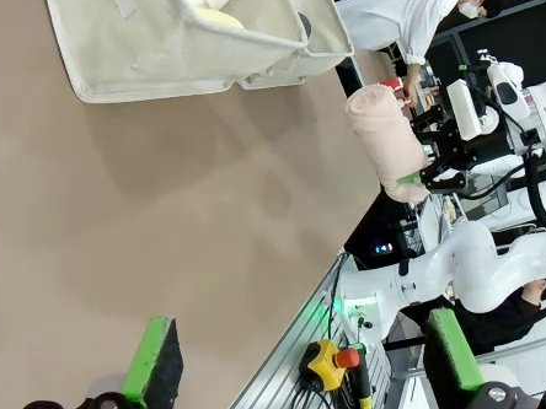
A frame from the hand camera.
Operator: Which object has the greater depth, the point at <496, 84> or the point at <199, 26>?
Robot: the point at <496, 84>
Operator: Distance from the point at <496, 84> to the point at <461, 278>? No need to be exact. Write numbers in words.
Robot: five hundred forty-two millimetres
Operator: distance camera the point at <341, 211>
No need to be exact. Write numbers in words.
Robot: eight hundred forty-nine millimetres
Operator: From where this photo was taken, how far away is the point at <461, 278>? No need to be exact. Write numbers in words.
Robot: nine hundred thirty millimetres
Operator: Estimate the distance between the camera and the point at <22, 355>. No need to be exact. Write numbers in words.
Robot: two hundred fifty-nine millimetres
